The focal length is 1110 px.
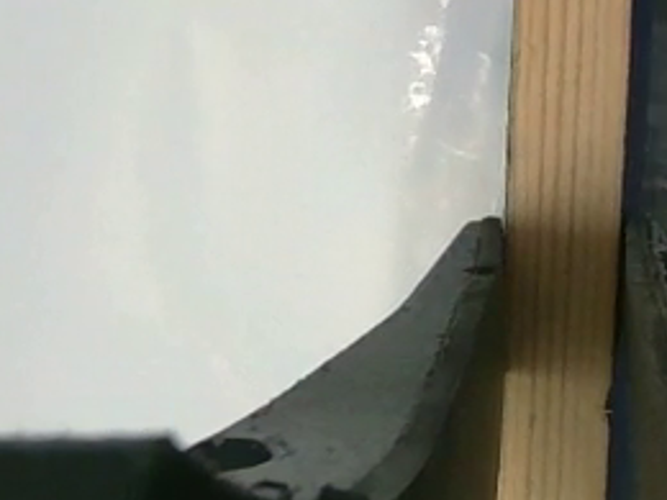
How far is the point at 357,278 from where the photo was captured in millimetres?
194

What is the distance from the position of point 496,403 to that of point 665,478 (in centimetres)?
3.7

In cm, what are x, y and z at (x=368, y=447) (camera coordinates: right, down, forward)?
(0.3, 1.3, 7.8)

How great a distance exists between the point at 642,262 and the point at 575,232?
1.2 cm

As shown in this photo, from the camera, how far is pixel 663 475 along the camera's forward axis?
8.8 cm

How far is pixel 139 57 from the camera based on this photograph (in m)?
0.203

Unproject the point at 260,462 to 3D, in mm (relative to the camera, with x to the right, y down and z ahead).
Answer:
(-4, 14, 76)

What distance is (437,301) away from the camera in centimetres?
11.2

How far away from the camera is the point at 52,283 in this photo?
0.220 metres

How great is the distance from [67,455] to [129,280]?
17.8 cm

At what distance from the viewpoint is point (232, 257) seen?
20.3 centimetres

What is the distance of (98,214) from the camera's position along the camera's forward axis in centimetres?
21.3

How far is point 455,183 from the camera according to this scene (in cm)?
18.3

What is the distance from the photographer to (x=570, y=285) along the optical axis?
0.132 meters

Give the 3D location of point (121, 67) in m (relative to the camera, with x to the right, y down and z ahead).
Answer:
(-0.036, -0.032, 0.205)

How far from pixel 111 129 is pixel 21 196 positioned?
0.076 ft
